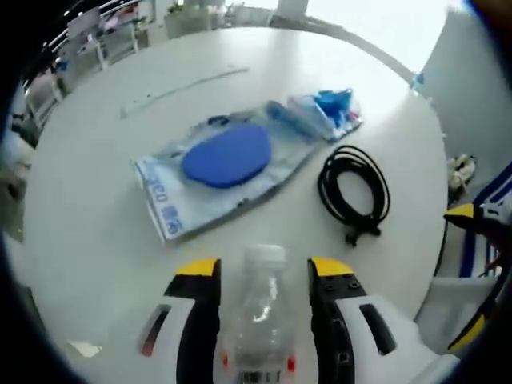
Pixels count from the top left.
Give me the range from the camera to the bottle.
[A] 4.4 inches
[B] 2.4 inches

A

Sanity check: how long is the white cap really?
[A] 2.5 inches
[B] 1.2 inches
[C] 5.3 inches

B

